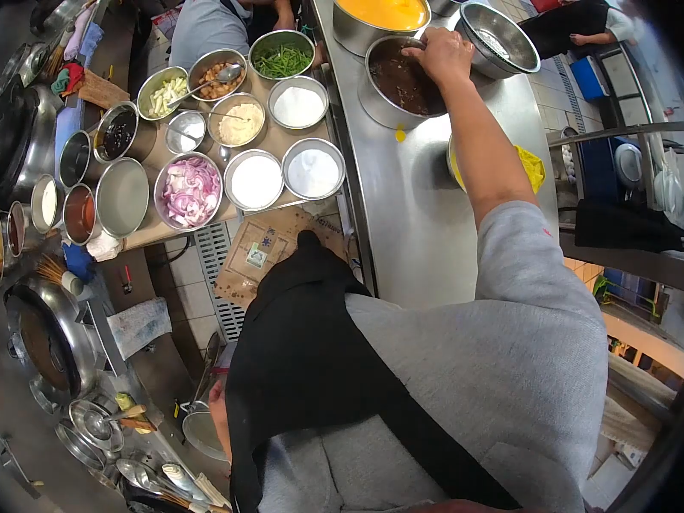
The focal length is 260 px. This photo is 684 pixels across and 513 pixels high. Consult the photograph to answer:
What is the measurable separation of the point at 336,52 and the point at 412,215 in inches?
15.35

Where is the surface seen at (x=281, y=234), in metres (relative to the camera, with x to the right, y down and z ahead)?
(-0.305, -0.113, 1.300)

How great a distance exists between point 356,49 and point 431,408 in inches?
24.06

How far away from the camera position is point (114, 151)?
0.406 meters

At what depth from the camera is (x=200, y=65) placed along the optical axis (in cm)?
43.0

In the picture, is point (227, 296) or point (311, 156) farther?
point (227, 296)

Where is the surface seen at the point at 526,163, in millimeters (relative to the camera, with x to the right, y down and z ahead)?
(466, -227, 507)

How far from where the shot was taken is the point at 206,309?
130.1cm

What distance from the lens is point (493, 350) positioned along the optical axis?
172mm

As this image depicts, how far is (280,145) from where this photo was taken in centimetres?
53.8

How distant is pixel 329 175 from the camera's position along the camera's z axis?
534mm

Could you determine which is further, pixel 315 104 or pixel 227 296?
pixel 227 296

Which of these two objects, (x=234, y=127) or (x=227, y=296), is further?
(x=227, y=296)

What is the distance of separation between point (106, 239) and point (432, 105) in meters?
0.810

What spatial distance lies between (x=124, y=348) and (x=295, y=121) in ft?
2.630

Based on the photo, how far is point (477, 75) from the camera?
1.553 ft

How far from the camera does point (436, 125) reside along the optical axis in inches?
19.53

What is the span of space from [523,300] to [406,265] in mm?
341

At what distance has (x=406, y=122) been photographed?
48.5 centimetres

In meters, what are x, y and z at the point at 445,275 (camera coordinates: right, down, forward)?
(0.224, 0.040, 0.534)

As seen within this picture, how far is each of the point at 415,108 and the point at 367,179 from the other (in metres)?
0.182
